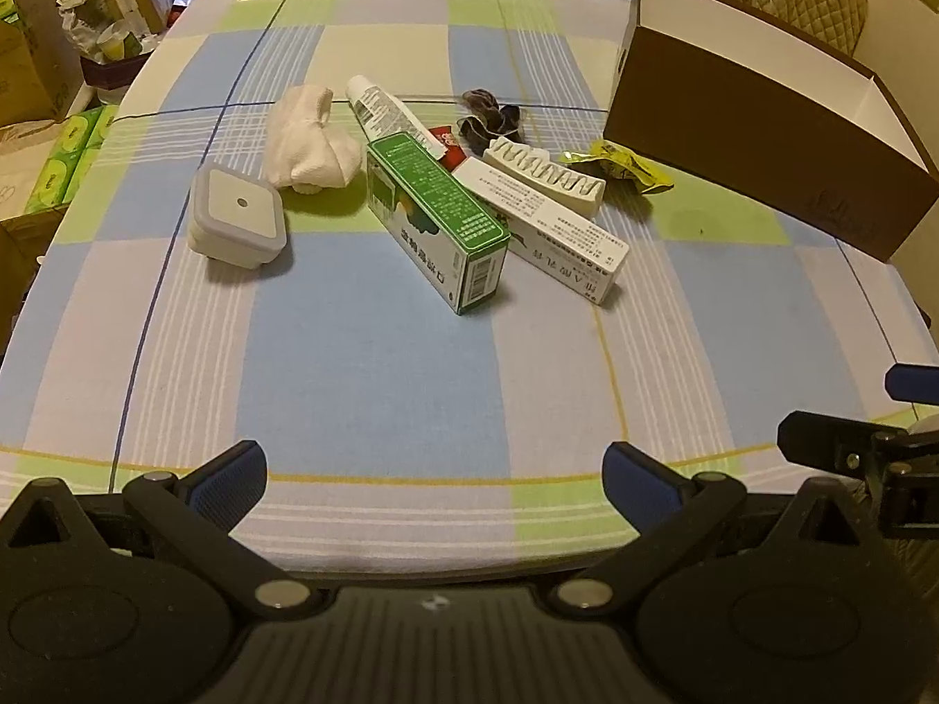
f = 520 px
### Which is the more faraway one, the open brown box or the white carton at [554, 229]?
the open brown box

### The green carton at [439, 220] is how far from the white carton at [554, 229]? Roughly is fine.
around 75 mm

### Let me know the depth of the yellow snack packet. Roughly is fine.
around 373 mm

### Of the dark scrunchie and the green carton at [439, 220], which lies nearer to the camera?
the green carton

### Tell me which of the white tube and the white rolled sock is more distant from the lens.
the white tube

